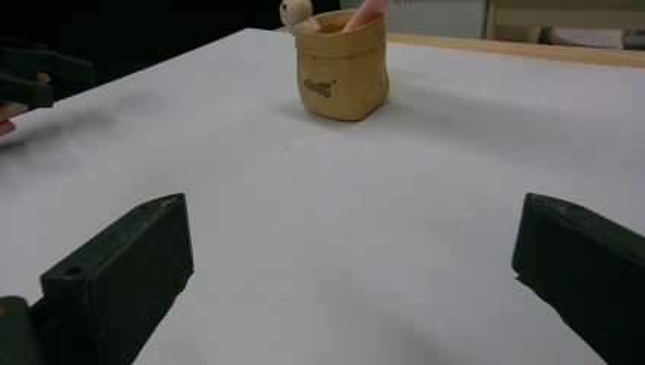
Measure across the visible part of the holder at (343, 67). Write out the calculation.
Physical span ~ 7.6 cm
Edge pixels: (297, 71), (385, 61)
Span in pixels = sqrt((385 - 297)**2 + (71 - 61)**2) = 89 px
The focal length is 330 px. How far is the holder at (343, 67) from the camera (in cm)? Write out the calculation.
Distance = focal length * physical span / span in pixels = 330 * 7.6 / 89 = 28.2 cm
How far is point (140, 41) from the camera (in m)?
1.231
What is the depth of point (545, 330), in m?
0.131
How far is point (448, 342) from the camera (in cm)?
13.4
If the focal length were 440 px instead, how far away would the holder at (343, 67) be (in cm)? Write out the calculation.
Distance = focal length * physical span / span in pixels = 440 * 7.6 / 89 = 37.6 cm
